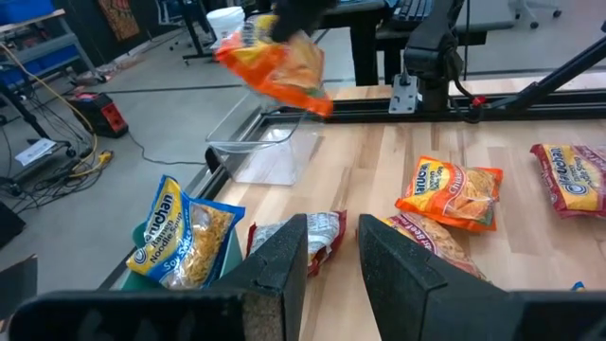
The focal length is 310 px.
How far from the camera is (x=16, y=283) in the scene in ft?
5.57

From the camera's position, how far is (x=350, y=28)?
3.133ft

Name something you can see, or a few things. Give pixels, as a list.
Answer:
- clear bin (270, 152)

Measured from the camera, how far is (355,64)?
3.310 feet

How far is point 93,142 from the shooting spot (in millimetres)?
2965

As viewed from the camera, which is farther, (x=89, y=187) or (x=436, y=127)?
(x=89, y=187)

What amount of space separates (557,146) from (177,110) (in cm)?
335.9

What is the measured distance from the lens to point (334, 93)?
779 mm

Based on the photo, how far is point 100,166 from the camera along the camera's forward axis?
2.59 meters

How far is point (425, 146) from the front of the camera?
0.55 metres

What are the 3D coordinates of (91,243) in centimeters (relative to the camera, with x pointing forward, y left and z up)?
(185.2, 130.8, -43.1)

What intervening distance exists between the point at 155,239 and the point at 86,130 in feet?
11.30

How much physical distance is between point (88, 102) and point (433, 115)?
3.22 m

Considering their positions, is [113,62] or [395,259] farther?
[113,62]

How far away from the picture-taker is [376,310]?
0.286 ft

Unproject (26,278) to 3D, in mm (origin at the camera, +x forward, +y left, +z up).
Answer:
(1713, 1578, -596)

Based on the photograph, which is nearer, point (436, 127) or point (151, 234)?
point (151, 234)

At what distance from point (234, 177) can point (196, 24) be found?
5.17m
